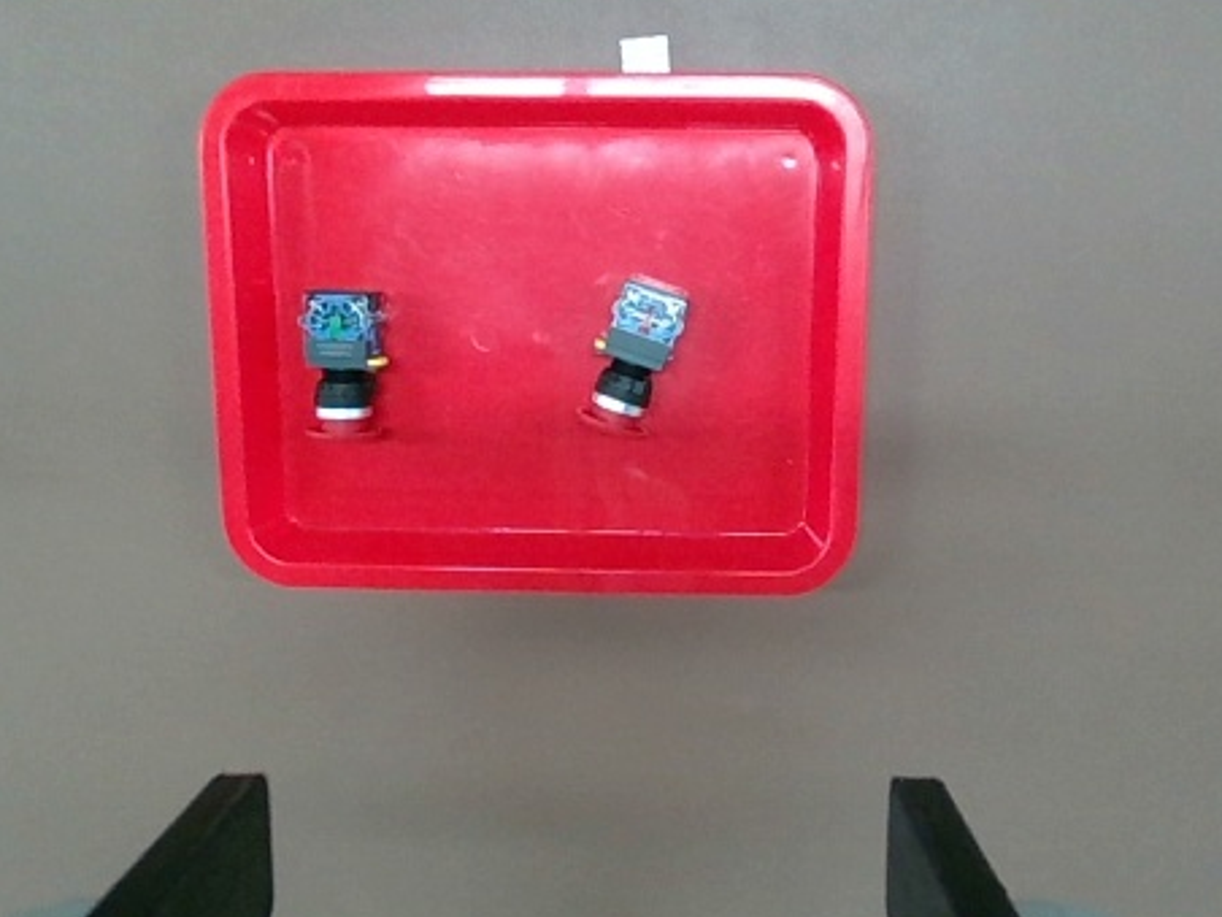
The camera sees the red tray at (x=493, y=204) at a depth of 54.2 cm.
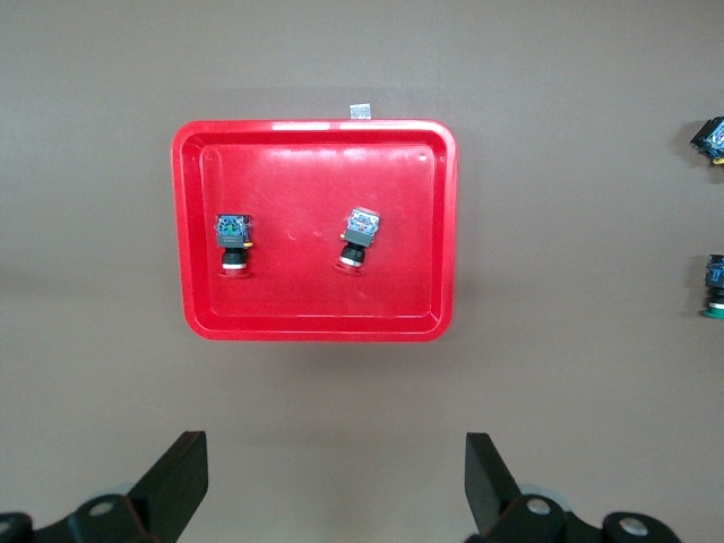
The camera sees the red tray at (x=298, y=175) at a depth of 53.2 cm.
